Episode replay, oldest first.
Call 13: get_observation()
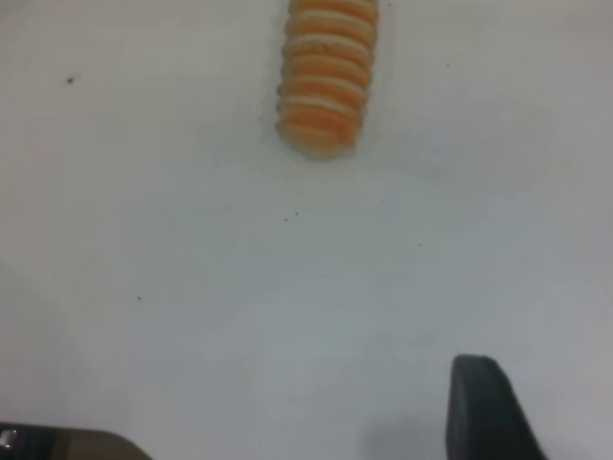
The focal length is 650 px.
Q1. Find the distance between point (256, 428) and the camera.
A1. About 410 mm.

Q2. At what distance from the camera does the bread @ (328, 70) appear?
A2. About 429 mm.

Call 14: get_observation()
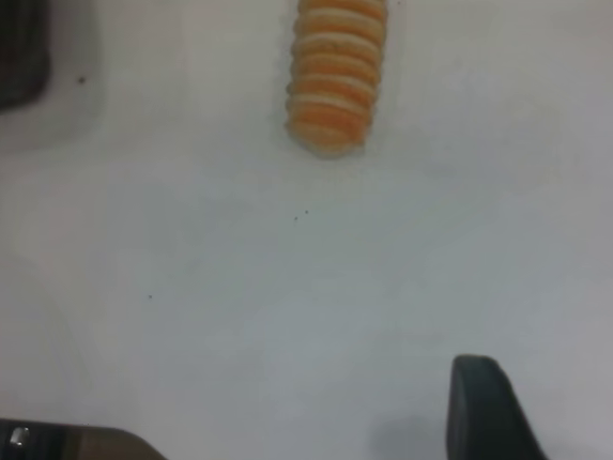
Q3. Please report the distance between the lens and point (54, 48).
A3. About 489 mm.

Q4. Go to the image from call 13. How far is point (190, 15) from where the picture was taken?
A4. About 492 mm.

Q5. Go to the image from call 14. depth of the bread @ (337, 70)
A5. About 428 mm.

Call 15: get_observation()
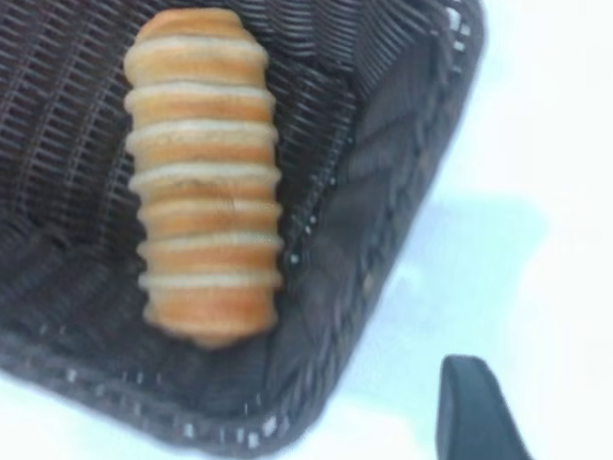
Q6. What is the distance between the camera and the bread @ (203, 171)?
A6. About 271 mm.

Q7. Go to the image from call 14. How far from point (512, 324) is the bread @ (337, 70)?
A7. About 201 mm.

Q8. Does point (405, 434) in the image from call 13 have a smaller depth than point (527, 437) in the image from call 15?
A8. No.

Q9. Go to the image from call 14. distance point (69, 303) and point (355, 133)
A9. About 222 mm.

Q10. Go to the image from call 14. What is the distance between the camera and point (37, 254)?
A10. About 447 mm.

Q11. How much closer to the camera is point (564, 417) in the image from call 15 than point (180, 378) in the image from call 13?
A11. 96 mm.

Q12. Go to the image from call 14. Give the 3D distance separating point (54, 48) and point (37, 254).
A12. About 157 mm.

